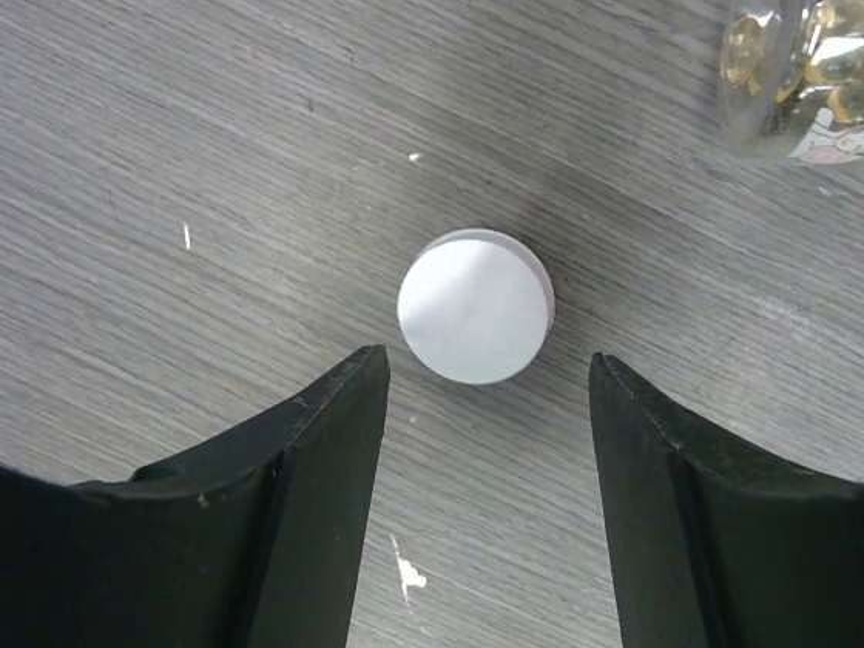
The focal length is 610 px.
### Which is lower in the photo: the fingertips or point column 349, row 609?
point column 349, row 609

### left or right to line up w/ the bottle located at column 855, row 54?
right

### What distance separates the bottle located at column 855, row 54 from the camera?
~10 cm

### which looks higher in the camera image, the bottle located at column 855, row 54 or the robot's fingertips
the bottle located at column 855, row 54

